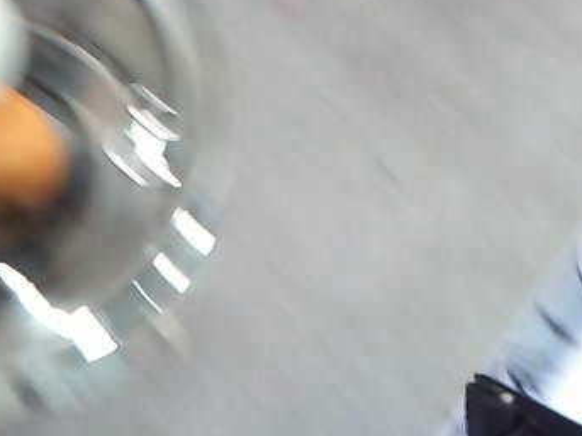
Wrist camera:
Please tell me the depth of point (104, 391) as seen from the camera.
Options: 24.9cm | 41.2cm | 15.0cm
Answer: 41.2cm
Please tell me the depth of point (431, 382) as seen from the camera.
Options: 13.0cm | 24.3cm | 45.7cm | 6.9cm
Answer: 45.7cm
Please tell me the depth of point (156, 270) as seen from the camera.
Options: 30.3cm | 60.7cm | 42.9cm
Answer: 30.3cm
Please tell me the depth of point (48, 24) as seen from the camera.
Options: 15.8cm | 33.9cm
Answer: 33.9cm
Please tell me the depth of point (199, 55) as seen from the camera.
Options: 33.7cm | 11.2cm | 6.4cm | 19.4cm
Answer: 33.7cm
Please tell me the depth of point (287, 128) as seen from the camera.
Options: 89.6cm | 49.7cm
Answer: 49.7cm
